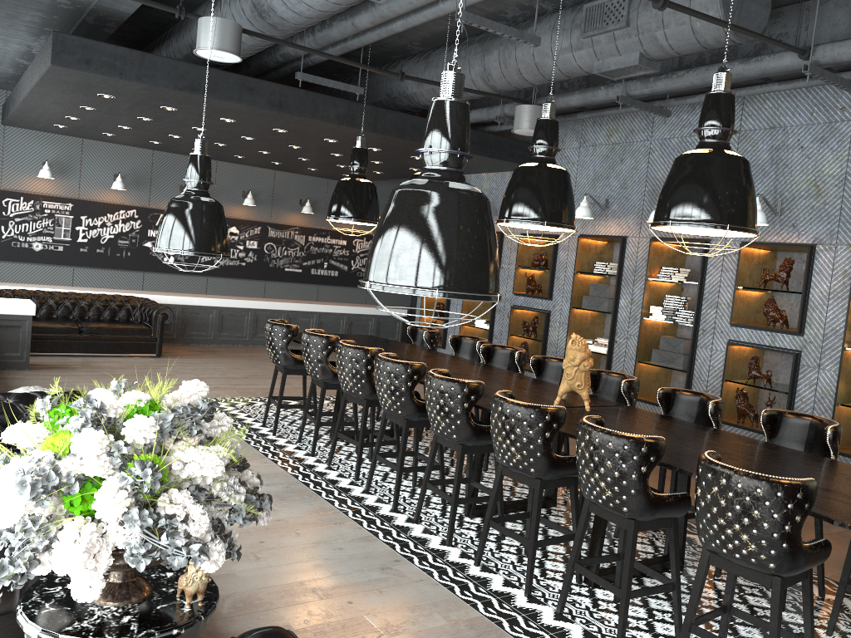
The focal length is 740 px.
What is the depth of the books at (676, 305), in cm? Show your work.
Edges: (663, 306), (686, 305)
Actual size ≈ 25.6 cm
Size in pixels = √((686 - 663)² + (306 - 305)²) = 23 px
Depth = focal length · actual size / size in pixels = 740 · 25.6 / 23 = 823.7 cm
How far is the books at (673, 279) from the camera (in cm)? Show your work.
Edges: (659, 278), (686, 280)
Actual size ≈ 29.8 cm
Size in pixels = √((686 - 659)² + (280 - 278)²) = 27 px
Depth = focal length · actual size / size in pixels = 740 · 29.8 / 27 = 816.7 cm
